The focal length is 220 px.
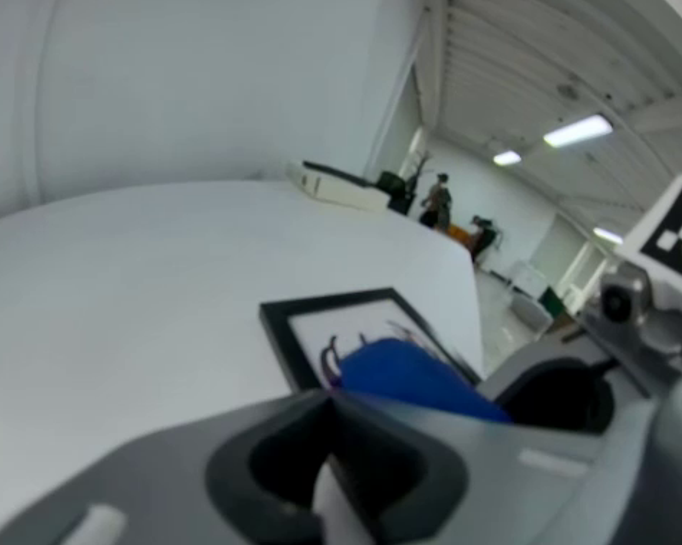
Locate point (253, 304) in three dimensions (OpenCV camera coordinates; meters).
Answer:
(-0.072, 0.026, 0.168)

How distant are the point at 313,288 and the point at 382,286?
9.4 cm

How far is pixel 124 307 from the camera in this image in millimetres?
116

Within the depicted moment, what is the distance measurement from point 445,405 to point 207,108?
0.660 metres

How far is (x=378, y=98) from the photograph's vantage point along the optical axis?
1.256 metres

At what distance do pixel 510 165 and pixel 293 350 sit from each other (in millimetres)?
5670

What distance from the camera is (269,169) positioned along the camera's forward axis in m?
0.725

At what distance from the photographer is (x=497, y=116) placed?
2583 mm

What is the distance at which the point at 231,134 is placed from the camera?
0.504 meters

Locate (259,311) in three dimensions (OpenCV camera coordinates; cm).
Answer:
(-5.9, 2.9, 14.9)

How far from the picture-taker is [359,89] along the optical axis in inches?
38.91

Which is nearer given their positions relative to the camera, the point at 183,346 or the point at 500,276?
the point at 183,346

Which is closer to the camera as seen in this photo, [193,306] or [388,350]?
[388,350]

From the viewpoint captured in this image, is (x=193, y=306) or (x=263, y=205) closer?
(x=193, y=306)

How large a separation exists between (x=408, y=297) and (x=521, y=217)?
18.022 feet

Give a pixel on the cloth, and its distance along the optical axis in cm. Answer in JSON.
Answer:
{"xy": [419, 379], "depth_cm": 8.9}

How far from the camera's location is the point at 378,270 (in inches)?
11.77

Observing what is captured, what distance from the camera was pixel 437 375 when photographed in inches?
3.62
